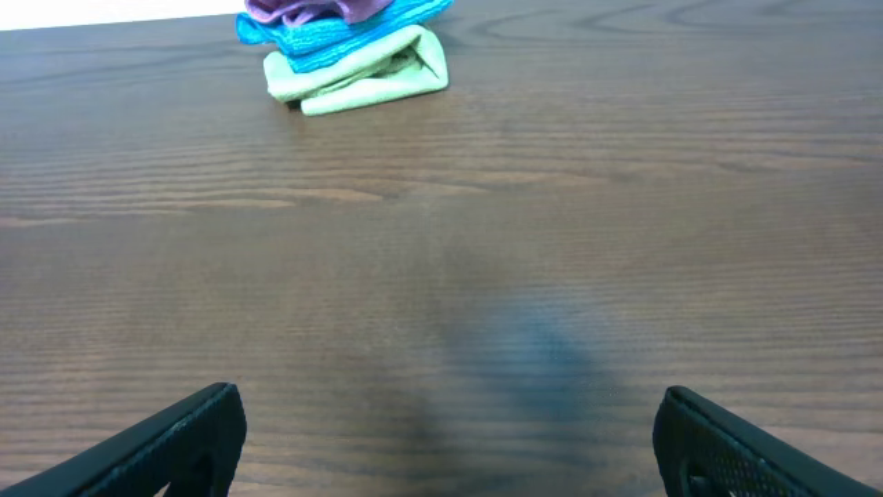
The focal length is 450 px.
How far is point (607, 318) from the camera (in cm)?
24.4
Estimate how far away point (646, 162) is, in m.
0.32
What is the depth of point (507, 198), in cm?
30.8
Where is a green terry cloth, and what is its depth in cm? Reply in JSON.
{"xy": [393, 69], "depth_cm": 39.0}
